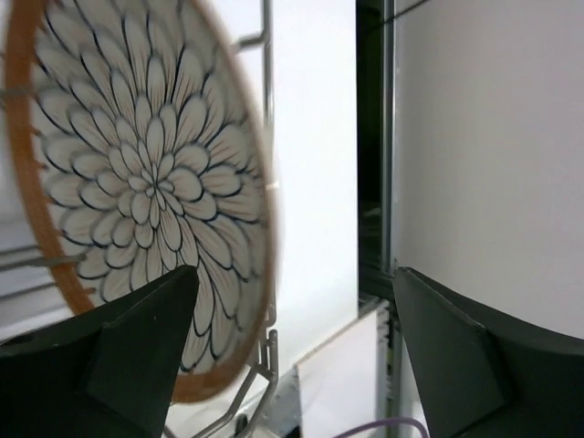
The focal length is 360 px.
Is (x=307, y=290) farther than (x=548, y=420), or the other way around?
(x=307, y=290)

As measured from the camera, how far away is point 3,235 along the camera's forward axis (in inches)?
9.28

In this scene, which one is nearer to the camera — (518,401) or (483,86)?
(518,401)

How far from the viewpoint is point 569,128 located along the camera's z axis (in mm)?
515

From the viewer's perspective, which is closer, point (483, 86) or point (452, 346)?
point (452, 346)

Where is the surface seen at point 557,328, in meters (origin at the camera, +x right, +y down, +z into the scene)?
(0.438, 0.177, 0.600)

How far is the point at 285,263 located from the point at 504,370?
0.384 m

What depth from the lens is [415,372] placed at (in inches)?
4.82

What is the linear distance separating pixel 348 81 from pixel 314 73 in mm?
69

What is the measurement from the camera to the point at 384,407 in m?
0.736

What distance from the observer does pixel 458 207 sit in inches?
25.58

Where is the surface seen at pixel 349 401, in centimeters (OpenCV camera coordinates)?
(8.8, 31.1, 62.1)

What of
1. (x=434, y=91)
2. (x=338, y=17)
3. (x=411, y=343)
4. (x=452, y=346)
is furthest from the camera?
(x=434, y=91)

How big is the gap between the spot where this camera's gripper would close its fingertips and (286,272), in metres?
0.309

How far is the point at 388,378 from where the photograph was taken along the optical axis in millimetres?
720

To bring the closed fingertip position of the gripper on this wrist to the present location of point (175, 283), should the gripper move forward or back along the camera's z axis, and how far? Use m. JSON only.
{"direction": "back", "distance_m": 0.023}

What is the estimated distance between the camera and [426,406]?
113 millimetres

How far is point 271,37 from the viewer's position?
366mm

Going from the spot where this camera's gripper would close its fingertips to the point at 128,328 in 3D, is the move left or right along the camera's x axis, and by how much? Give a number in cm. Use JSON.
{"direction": "left", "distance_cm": 4.1}

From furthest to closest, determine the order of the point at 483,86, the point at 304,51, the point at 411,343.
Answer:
the point at 483,86
the point at 304,51
the point at 411,343

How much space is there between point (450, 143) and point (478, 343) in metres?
0.616

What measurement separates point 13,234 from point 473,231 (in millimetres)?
649

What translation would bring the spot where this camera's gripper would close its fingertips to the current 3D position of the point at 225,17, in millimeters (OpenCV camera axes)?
(-65, -213, 182)

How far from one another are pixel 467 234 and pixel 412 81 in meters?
0.294

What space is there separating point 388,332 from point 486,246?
23.9 centimetres

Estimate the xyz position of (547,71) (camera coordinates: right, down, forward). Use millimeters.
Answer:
(360, -219, 513)

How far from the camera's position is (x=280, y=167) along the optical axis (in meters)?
0.416
